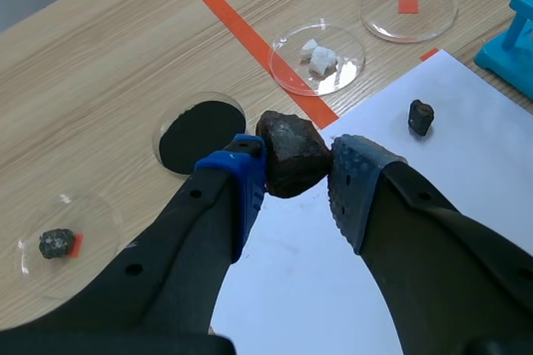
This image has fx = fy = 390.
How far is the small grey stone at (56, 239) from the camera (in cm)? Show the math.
Actual size ≈ 2.3 cm
Opposite edges: (55, 229), (58, 257)
Size in the image = √((58 - 55)² + (257 - 229)²) = 28 px
Depth = focal length × actual size / size in the image = 390 × 2.3 / 28 = 32.0 cm
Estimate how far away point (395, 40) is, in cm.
37.4
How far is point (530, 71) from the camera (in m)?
0.31
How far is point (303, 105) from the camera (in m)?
0.36
